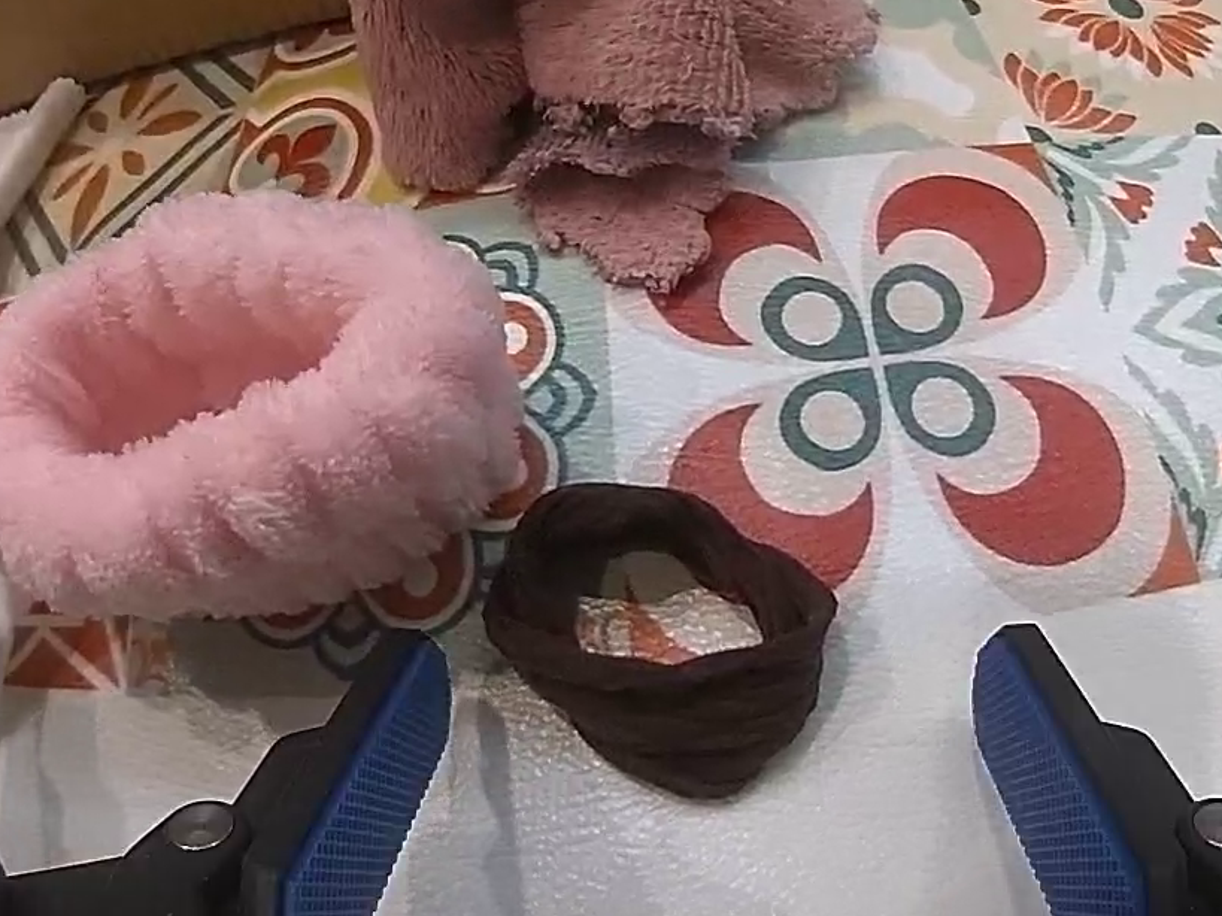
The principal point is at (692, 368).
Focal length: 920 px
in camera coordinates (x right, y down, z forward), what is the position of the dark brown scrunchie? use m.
(-0.002, 0.044, 0.119)
